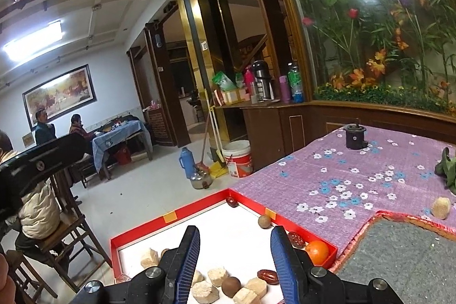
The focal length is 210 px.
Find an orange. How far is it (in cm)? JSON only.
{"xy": [318, 251], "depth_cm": 23.8}
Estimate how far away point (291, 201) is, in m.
0.40
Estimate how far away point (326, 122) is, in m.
1.45
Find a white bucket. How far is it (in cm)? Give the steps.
Position in the image: (236, 152)
Opposite edges: (226, 161), (251, 156)
Span in pixels = √((251 − 226)² + (161 − 156)²) = 25 px
Real span ≈ 25.7 cm
Depth = focal length × real span ÷ span in pixels = 210 × 25.7 ÷ 25 = 215.9 cm
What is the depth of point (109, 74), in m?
4.05
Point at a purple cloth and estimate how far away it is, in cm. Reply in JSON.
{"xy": [327, 188], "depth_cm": 41.5}
